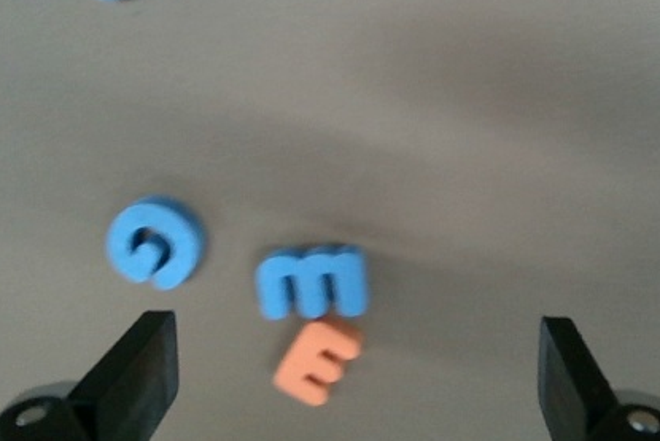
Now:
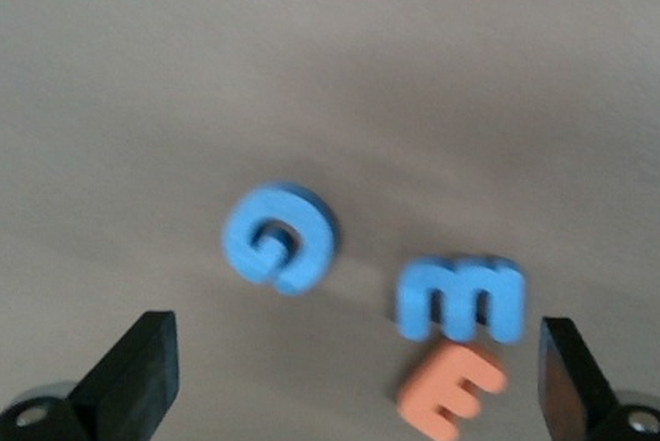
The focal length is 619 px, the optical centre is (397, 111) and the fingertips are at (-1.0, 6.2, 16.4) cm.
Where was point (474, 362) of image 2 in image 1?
[331, 334]
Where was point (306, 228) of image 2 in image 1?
[175, 233]
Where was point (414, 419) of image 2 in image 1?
[287, 387]
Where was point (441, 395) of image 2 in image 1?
[307, 365]
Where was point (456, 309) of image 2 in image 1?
[308, 291]
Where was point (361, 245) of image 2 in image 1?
[225, 244]
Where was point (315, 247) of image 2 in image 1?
[185, 248]
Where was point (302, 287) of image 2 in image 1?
[178, 283]
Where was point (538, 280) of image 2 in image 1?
[380, 261]
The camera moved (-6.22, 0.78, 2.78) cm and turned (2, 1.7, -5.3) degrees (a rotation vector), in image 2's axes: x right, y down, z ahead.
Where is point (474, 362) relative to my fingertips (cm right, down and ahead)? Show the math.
In image 1: (331, 334)
Lens distortion: small
Corrected for the turn = (331, 334) rotated by (-2, -1.7, 5.3) degrees = (290, 352)
Shift in x = 290 - 474 = -184 px
Pixels from centre = 290 - 397 = -107 px
Depth = (focal length * move right - pixels from centre * move ahead) / shift = (619 * (-6.22) - (-107) * 2.78) / (-184) = (-3850.18 - (-297.46)) / (-184) = -3552.72 / (-184) = 19.3 cm
Right of the camera = (x - centre x) * depth / focal length = (474 - 397) * 19.3 / 619 = 2.4 cm
Down from the camera = (y - centre y) * depth / focal length = (362 - 111) * 19.3 / 619 = 7.8 cm
Offset = (right, down, depth) - fingertips = (2.4, 7.8, 19.3) - (-1.0, 6.2, 16.4) = (3.4, 1.6, 2.9) cm
Between the fingers? no
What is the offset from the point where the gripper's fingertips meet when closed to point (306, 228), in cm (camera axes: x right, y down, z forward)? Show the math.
In image 1: (175, 233)
Lens distortion: small
Corrected for the turn = (175, 233) rotated by (-2, -1.7, 5.3) degrees = (141, 235)
Shift in x = 141 - 306 = -165 px
Pixels from centre = 141 - 397 = -256 px
Depth = (focal length * move right - pixels from centre * move ahead) / shift = (619 * (-6.22) - (-256) * 2.78) / (-165) = (-3850.18 - (-711.68)) / (-165) = -3138.5 / (-165) = 19.0 cm
Right of the camera = (x - centre x) * depth / focal length = (306 - 397) * 19.0 / 619 = -2.8 cm
Down from the camera = (y - centre y) * depth / focal length = (228 - 111) * 19.0 / 619 = 3.6 cm
Offset = (right, down, depth) - fingertips = (-2.8, 3.6, 19.0) - (-1.0, 6.2, 16.4) = (-1.8, -2.6, 2.6) cm
Between the fingers? no
